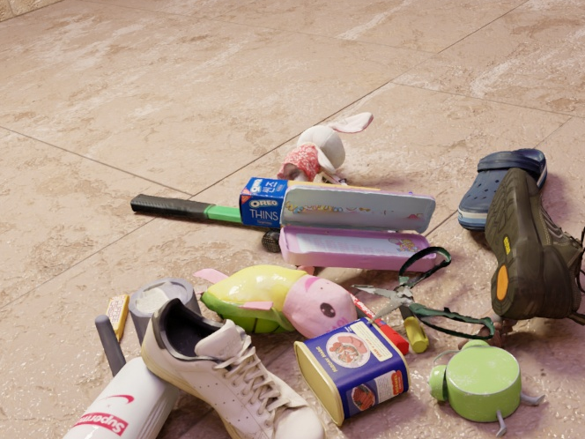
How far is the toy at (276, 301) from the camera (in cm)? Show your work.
Edges: (200, 298), (358, 313)
True size across the view ≈ 20.2 cm
Apparent size = √((358 - 200)² + (313 - 298)²) = 159 px
Focal length ≈ 810 px
Depth = focal length · true size / apparent size = 810 · 20.2 / 159 = 102.9 cm
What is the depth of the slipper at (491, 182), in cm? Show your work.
Edges: (457, 218), (544, 155)
True size across the view ≈ 16.0 cm
Apparent size = √((544 - 457)² + (218 - 155)²) = 107 px
Depth = focal length · true size / apparent size = 810 · 16.0 / 107 = 121.1 cm
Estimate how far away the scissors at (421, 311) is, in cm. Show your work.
Edges: (426, 247), (484, 340)
True size across the view ≈ 13.5 cm
Apparent size = √((484 - 426)² + (340 - 247)²) = 110 px
Depth = focal length · true size / apparent size = 810 · 13.5 / 110 = 99.4 cm
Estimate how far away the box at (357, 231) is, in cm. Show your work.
Edges: (279, 232), (428, 242)
True size across the view ≈ 20.2 cm
Apparent size = √((428 - 279)² + (242 - 232)²) = 149 px
Depth = focal length · true size / apparent size = 810 · 20.2 / 149 = 109.8 cm
